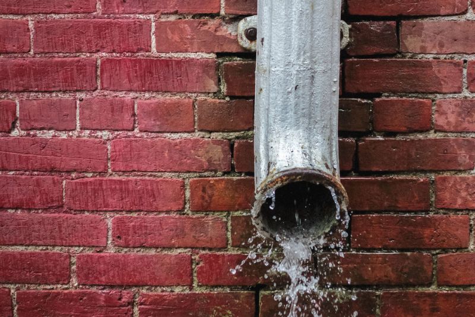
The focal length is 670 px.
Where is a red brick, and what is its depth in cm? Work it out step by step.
Pixel: (403, 76)
Endpoints: (345, 75), (461, 76)
Size in pixels = sqrt((461 - 345)^2 + (76 - 75)^2) = 116 px
Actual size ≈ 19.7 cm
Depth = focal length * actual size / size in pixels = 670 * 19.7 / 116 = 113.8 cm
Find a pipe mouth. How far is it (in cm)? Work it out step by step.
Pixel: (300, 204)
Endpoints: (252, 210), (346, 197)
Size in pixels = sqrt((346 - 252)^2 + (210 - 197)^2) = 95 px
Actual size ≈ 13.9 cm
Depth = focal length * actual size / size in pixels = 670 * 13.9 / 95 = 98.0 cm
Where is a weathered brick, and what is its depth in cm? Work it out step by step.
Pixel: (171, 155)
Endpoints: (110, 154), (230, 155)
Size in pixels = sqrt((230 - 110)^2 + (155 - 154)^2) = 120 px
Actual size ≈ 20.4 cm
Depth = focal length * actual size / size in pixels = 670 * 20.4 / 120 = 113.9 cm
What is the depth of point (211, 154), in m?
1.138
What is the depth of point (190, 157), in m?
1.136
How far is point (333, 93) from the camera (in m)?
0.973
